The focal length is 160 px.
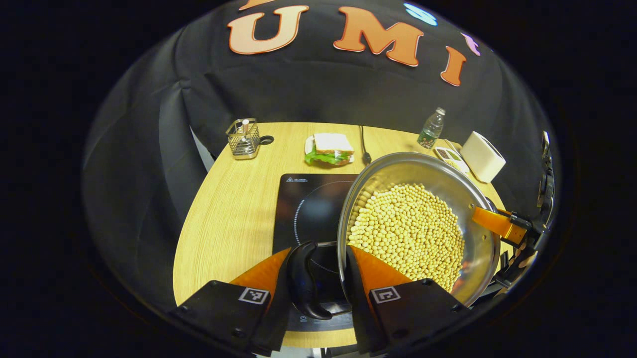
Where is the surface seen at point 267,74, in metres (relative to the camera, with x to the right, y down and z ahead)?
(-0.190, -0.447, 0.442)

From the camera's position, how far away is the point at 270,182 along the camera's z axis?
330 mm

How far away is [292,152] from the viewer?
0.42m

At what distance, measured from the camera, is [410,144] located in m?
0.52

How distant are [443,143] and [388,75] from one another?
1.217 feet

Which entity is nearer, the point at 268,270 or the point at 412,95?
the point at 268,270

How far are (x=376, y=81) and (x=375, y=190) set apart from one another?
55.7 cm

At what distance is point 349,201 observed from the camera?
127 mm

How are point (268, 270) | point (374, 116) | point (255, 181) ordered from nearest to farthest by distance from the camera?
point (268, 270), point (255, 181), point (374, 116)

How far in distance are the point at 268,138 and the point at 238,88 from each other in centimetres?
31.5

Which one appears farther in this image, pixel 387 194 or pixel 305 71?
pixel 305 71

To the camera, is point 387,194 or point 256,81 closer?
point 387,194

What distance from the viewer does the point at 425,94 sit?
48.5cm

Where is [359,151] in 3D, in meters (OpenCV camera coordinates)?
(0.118, -0.097, 0.447)

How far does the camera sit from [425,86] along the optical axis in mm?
451

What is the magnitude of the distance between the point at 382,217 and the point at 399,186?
0.06 meters

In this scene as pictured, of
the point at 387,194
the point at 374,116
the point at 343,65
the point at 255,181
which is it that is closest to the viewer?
the point at 387,194

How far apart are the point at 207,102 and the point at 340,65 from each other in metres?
0.57

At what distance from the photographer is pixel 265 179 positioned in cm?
33.6

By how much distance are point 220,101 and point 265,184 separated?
52.6 centimetres

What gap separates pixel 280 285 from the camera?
6.7cm

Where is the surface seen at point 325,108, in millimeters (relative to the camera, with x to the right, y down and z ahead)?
(28, -328, 575)

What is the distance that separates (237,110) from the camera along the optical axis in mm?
550
